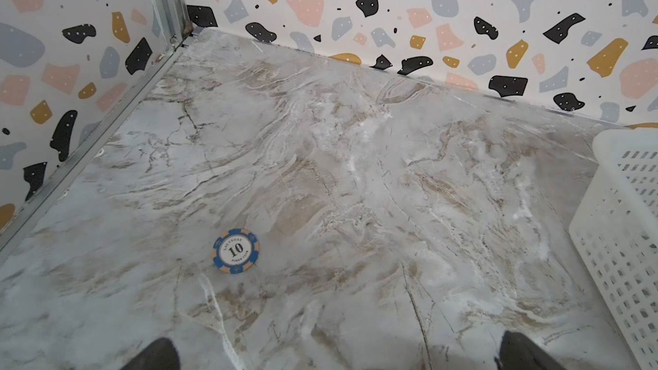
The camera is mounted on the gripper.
I'm wondering whether the blue poker chip located at (237, 243) is less wide than 0.68 in. Answer yes or no. No
How far into the scene is the blue poker chip located at (237, 243), counting from the camera? In inches, please. A rough figure will do. Just the number. 12
